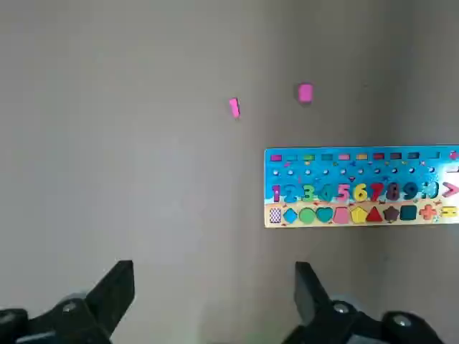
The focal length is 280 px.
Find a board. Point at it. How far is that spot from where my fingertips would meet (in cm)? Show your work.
Where the fingertips would meet: at (216, 266), depth: about 15.6 cm
Board: at (324, 186), depth: about 61.8 cm
Forward = object depth - fingertip depth = 61.8 - 15.6 = 46.2 cm
Right of the fingertips: about 21.7 cm
Down from the fingertips: about -2.7 cm
Total distance = sqrt(forward^2 + right^2 + down^2) = sqrt(46.2^2 + 21.7^2 + (-2.7)^2) = 51.1 cm
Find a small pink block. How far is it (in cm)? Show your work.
Position in the image: (305, 89)
Edges: (305, 83), (305, 102)
Span in the image = 102 - 83 = 19 px
Physical span: about 3.9 cm
Depth = focal length * physical span / span in the image = 280 * 3.9 / 19 = 57.5 cm
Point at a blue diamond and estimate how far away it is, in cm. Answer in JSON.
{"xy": [290, 215], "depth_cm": 63.0}
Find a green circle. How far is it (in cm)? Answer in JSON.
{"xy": [306, 215], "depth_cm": 63.0}
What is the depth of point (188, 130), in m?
0.600
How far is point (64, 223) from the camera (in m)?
0.638
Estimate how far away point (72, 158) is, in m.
0.611
